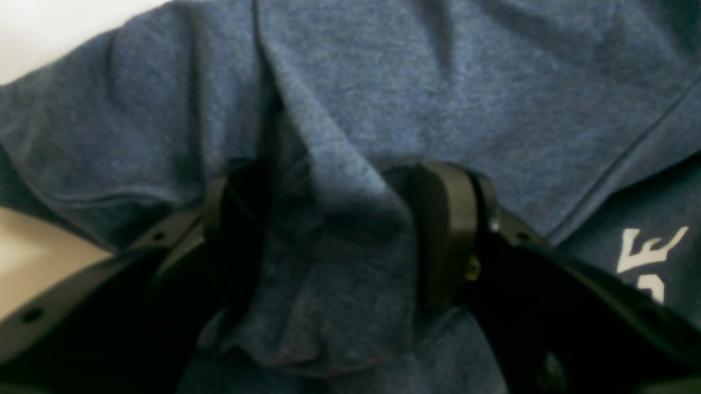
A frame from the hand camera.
point <252, 339> depth (from camera) = 4 inches
sensor-to-point <679, 99> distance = 4 inches
depth at point <575, 164> = 4 inches
